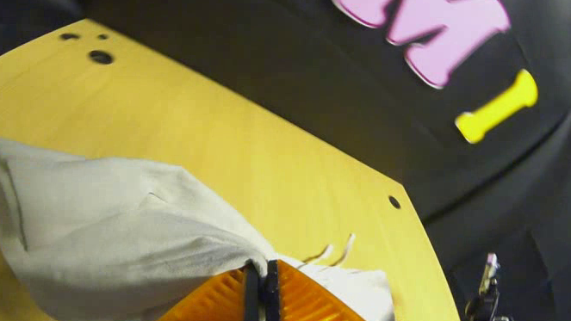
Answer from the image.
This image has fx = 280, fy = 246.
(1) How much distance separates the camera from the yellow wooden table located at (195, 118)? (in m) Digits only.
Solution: 0.472
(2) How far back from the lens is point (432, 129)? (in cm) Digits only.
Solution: 54.8
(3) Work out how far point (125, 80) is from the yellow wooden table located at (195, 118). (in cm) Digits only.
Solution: 16.0
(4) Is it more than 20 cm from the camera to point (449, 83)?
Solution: Yes.
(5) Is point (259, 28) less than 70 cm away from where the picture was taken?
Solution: Yes.
